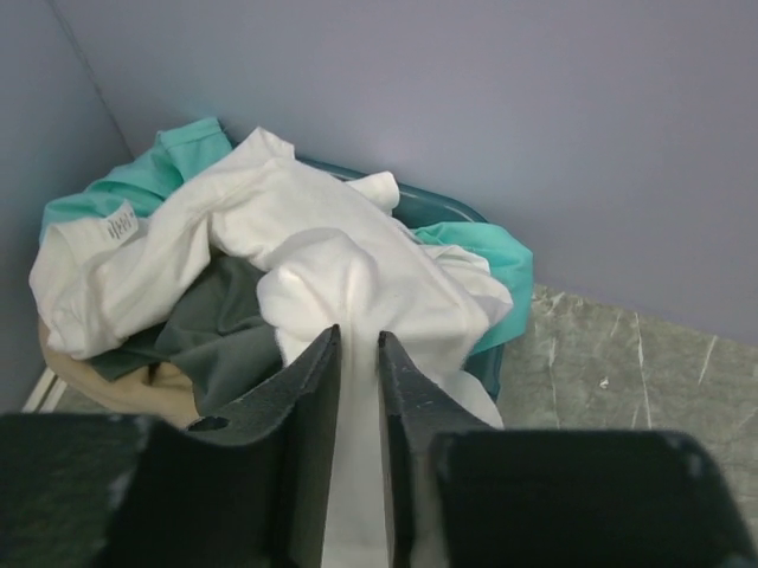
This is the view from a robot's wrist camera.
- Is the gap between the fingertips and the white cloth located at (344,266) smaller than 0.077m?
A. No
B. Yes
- B
